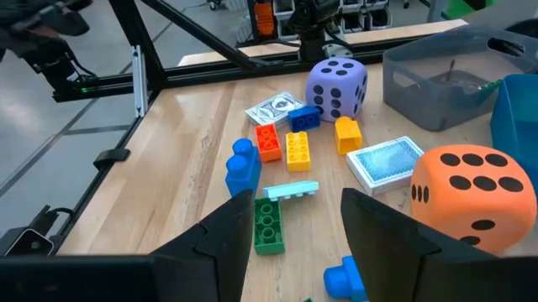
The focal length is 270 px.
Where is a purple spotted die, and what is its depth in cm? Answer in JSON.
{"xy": [337, 86], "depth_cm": 40.4}
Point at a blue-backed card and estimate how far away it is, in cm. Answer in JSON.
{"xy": [387, 161], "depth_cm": 35.0}
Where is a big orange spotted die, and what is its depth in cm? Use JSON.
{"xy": [466, 195], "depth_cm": 22.9}
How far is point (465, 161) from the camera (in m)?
0.255
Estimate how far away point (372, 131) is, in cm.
42.4
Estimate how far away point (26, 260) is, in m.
0.035
